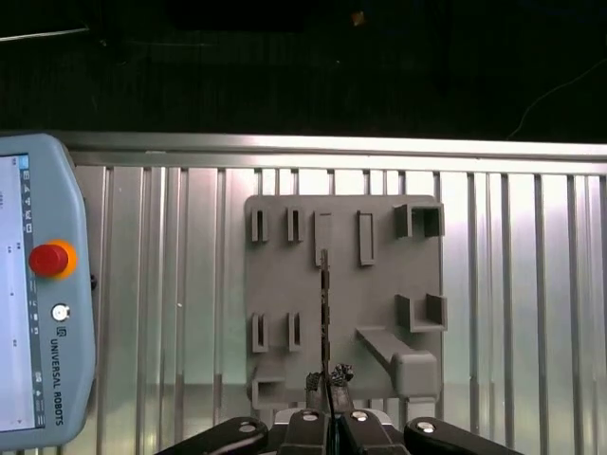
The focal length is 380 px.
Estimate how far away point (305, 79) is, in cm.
121.2
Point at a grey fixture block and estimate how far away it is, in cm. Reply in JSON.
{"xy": [379, 283], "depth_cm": 40.1}
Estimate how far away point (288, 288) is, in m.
0.40
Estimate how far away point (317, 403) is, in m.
0.14
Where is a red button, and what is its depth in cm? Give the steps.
Location: (50, 259)
Edge pixels: (48, 245), (48, 276)
Apparent span = 276 − 245 = 31 px
Physical span ≈ 2.8 cm
Distance = focal length × physical span / apparent span = 380 × 2.8 / 31 = 34.3 cm
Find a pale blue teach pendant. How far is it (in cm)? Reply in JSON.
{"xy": [39, 302], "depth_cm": 34.8}
